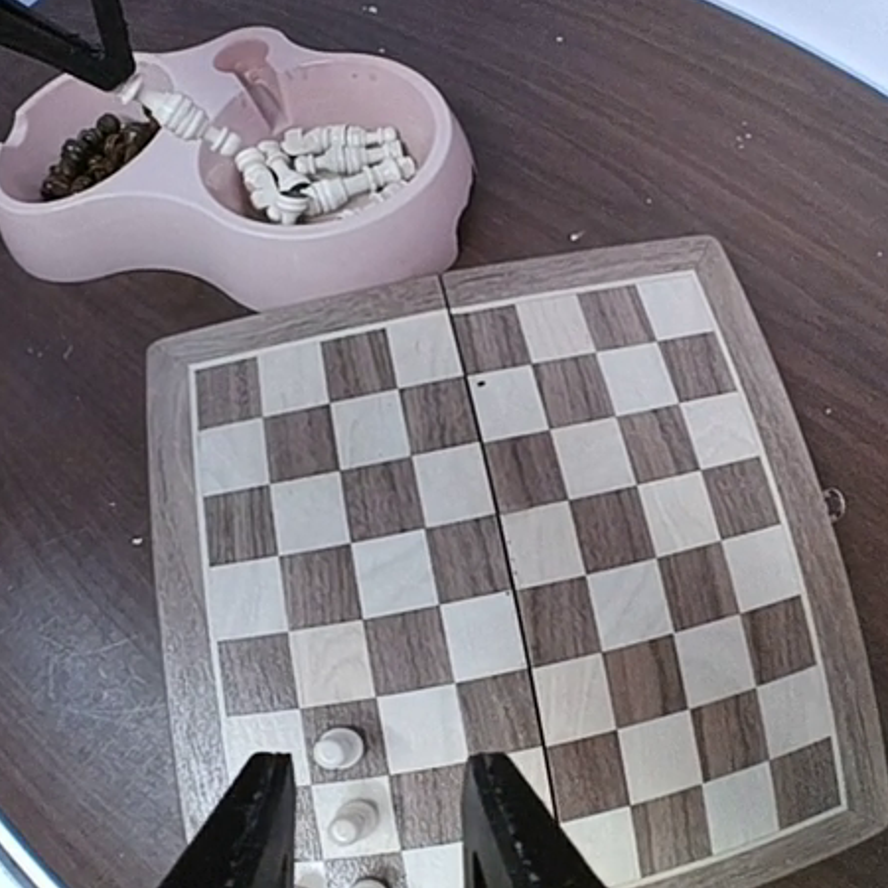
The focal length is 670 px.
Report the horizontal and vertical correction that brings the gripper in line with the pink double bowl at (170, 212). Reply in plain English. Needs 0.102 meters to the left and 0.060 meters up to point at the pink double bowl.
How far does the white pawn at (338, 750) sit to either side of the jaws? Tell me briefly. About 0.013 meters to the left, I think.
can u tell if the board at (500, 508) is left or right of gripper
Answer in a sentence. I'd say right.
